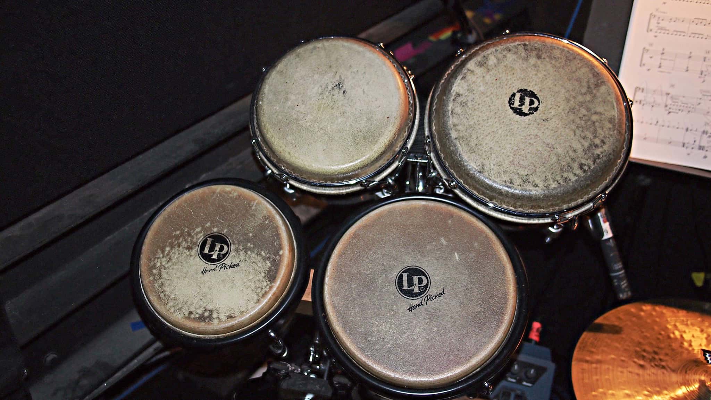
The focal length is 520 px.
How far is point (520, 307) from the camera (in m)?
0.542
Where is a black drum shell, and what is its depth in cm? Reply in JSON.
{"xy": [257, 327], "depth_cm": 57.4}
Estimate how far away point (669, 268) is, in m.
0.873
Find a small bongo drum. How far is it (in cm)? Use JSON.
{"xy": [529, 129], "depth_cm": 58.6}
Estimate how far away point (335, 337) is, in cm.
55.5
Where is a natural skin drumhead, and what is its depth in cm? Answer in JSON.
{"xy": [420, 293], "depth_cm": 54.9}
